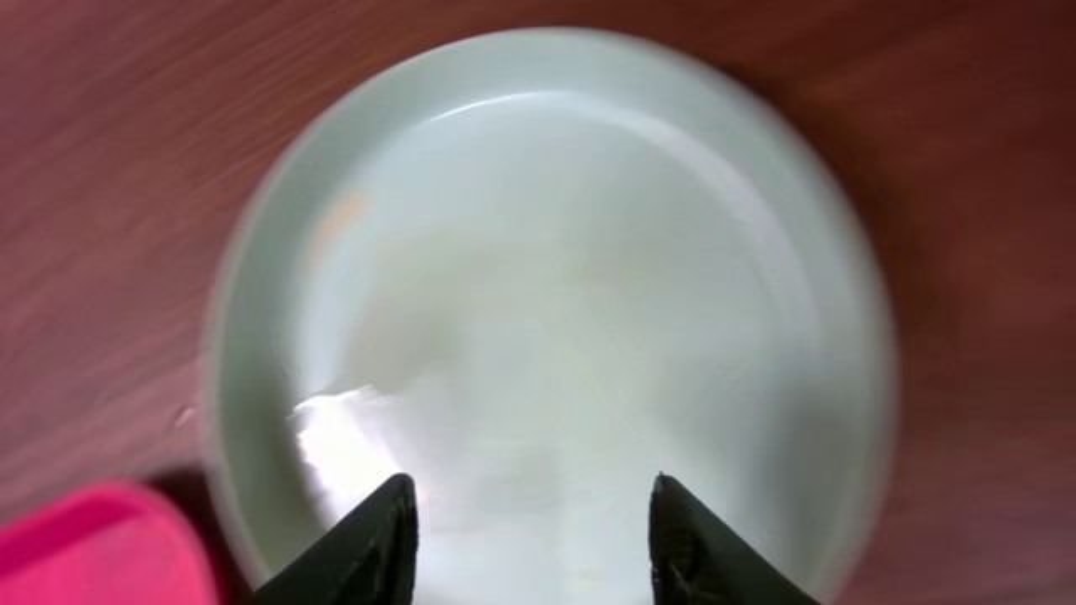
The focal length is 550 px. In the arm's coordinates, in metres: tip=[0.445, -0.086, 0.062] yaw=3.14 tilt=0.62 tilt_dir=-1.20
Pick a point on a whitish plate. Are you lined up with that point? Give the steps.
Whitish plate: at (550, 266)
Where the gripper would land if lowered straight down: (591, 453)
Error right in the picture: about -0.011 m
Error up in the picture: about 0.056 m
Picture right, in the arm's axes = (cos(yaw), sin(yaw)) = (cos(3.14), sin(3.14)) = (-1.000, 0.002)
Picture up, in the arm's axes = (-sin(yaw), cos(yaw)) = (-0.002, -1.000)
Move = error right * picture right + error up * picture up = -0.011 * (-1.000, 0.002) + 0.056 * (-0.002, -1.000) = (0.011, -0.056) m
Target = tip + move = (0.445, -0.086) + (0.011, -0.056) = (0.456, -0.142) m
Length of the move = sqrt(0.011^2 + (-0.056)^2) = 0.057 m
Lined up (within 0.02 m)? 0.057 >= 0.02, so no
